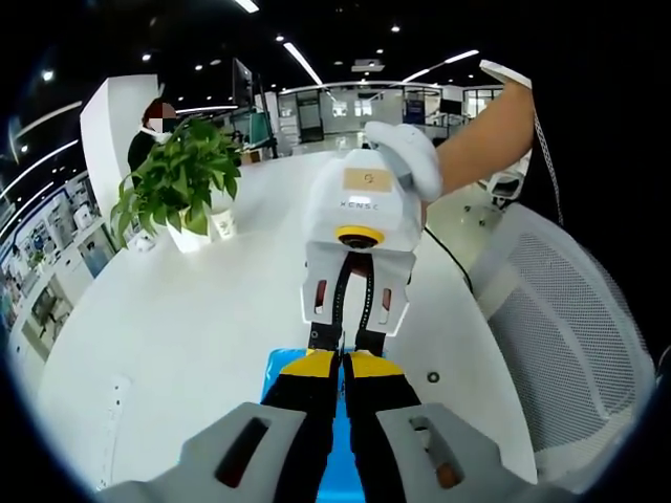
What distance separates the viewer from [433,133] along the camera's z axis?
4.161 meters

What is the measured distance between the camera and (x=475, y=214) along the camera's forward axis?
2037 millimetres

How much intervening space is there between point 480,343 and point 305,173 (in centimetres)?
99.5

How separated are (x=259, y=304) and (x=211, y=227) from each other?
30.5 centimetres

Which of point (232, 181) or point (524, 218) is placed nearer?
point (524, 218)

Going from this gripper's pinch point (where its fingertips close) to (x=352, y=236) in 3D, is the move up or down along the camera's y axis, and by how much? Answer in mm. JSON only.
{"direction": "up", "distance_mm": 68}

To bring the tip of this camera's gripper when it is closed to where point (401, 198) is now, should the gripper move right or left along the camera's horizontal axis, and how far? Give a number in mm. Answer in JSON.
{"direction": "right", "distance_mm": 29}

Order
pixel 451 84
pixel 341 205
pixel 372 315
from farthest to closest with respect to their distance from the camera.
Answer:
pixel 451 84
pixel 372 315
pixel 341 205

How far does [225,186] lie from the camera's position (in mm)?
485

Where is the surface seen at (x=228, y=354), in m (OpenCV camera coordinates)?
(-0.159, 0.146, 0.264)

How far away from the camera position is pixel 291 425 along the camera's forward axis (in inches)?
1.84

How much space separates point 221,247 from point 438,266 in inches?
19.79

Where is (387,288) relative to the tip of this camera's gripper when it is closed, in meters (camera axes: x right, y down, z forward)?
(0.032, -0.032, 0.046)

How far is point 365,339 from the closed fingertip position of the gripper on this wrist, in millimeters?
44

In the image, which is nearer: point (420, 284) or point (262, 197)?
point (420, 284)

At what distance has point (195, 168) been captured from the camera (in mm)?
389

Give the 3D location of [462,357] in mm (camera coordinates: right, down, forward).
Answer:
(159, 135, 230)

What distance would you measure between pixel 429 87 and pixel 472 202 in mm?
4524

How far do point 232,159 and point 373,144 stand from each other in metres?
0.441

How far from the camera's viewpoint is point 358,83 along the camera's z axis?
461.6 cm

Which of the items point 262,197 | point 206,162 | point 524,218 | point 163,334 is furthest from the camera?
point 262,197

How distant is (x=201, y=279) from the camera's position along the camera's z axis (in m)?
0.410

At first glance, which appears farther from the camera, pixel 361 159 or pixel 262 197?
pixel 262 197

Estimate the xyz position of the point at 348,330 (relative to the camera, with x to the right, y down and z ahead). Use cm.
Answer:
(1.3, 10.7, 29.3)

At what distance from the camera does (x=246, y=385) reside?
0.745 ft

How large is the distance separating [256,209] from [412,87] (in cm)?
617.2

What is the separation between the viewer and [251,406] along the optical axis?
0.054m
